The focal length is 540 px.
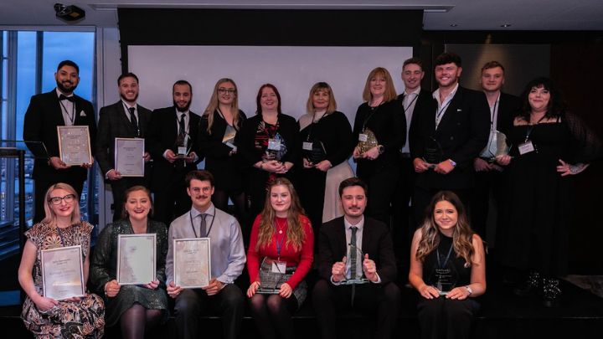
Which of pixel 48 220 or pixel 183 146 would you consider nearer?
pixel 48 220

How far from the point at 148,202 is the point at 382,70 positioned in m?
2.17

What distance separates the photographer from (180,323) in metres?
3.45

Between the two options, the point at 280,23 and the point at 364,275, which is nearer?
the point at 364,275

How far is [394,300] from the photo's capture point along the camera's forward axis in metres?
3.45

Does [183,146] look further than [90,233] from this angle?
Yes

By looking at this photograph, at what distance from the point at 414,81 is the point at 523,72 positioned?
8.41 feet

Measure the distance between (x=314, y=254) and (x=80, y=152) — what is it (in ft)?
7.39

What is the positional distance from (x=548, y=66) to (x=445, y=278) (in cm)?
397

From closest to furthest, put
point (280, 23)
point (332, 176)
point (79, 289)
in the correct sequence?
point (79, 289) → point (332, 176) → point (280, 23)

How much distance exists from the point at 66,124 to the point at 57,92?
0.98 ft

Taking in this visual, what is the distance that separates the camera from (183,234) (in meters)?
3.78

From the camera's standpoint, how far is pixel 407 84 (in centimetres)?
468

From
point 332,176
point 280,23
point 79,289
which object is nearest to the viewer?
point 79,289

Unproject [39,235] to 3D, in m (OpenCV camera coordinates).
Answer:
(-1.67, 0.42, 3.46)

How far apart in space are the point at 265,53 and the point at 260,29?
0.26 metres

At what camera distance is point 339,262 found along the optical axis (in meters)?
3.55

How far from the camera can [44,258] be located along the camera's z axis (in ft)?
10.9

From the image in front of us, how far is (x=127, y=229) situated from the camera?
3.66 m

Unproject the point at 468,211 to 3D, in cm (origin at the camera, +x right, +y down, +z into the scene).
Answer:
(136, 34, 439)

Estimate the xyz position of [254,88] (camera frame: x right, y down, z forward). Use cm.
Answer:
(-52, -89, 590)

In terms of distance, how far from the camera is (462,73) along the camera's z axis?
648 cm

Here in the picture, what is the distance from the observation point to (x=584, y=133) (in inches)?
154
